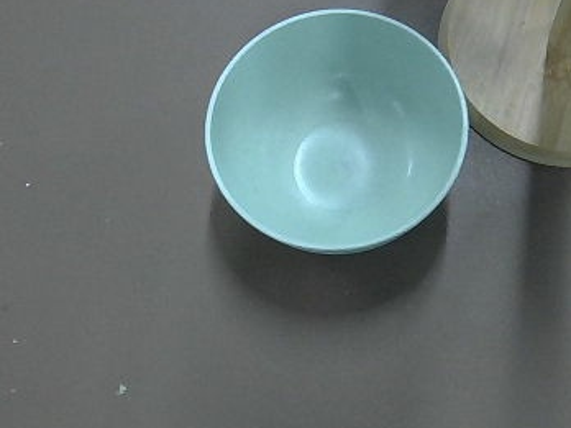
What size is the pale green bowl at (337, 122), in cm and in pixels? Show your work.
Real size: about 13.1 cm
Edges: (205, 131), (466, 131)
Size in the image = 466 - 205 = 261 px
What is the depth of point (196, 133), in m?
0.45
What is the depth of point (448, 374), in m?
0.40
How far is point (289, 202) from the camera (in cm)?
41.6
